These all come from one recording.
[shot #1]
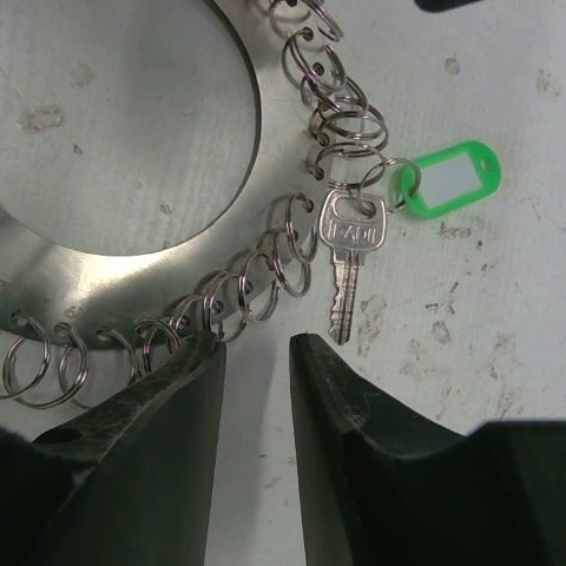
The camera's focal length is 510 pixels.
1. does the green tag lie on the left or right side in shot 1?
Right
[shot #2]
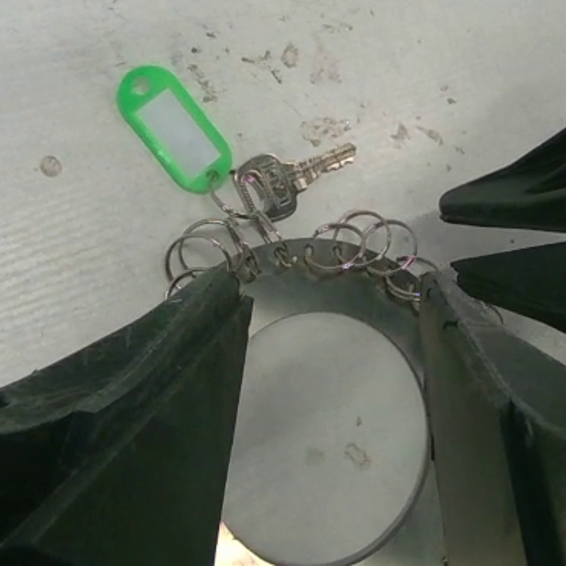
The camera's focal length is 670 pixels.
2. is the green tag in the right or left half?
Left
